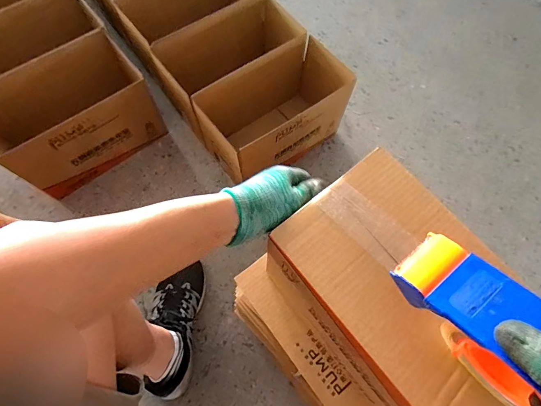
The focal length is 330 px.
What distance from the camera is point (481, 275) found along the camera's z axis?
0.26 meters

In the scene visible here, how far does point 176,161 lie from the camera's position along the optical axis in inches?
36.07

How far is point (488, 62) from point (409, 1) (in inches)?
13.67

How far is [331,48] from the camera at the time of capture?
105.9 centimetres

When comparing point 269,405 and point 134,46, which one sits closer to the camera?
point 269,405

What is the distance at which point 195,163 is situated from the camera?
93.7cm

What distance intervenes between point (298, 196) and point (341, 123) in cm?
64.5

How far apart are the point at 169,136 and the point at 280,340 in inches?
25.38

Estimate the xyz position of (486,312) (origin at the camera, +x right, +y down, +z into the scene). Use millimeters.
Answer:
(164, 83, 241)

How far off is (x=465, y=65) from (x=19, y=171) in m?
1.24

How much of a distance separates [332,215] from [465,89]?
910mm

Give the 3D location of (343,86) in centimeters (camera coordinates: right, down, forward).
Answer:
(16.6, -26.3, 73.2)

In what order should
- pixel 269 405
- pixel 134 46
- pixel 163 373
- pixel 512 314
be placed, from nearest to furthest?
pixel 512 314 < pixel 163 373 < pixel 269 405 < pixel 134 46

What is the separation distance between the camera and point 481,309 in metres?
0.24

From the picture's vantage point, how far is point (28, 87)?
32.20 inches

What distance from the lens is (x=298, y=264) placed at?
336 mm

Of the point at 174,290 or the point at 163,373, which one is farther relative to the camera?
the point at 174,290

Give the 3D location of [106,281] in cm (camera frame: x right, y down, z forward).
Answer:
(-13.6, 6.5, 27.8)

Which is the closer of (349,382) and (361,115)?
(349,382)

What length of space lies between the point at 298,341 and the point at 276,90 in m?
0.64

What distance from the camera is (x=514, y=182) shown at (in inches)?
34.82

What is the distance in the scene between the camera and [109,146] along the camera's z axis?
0.81 metres

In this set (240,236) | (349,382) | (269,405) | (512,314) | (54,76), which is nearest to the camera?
(512,314)
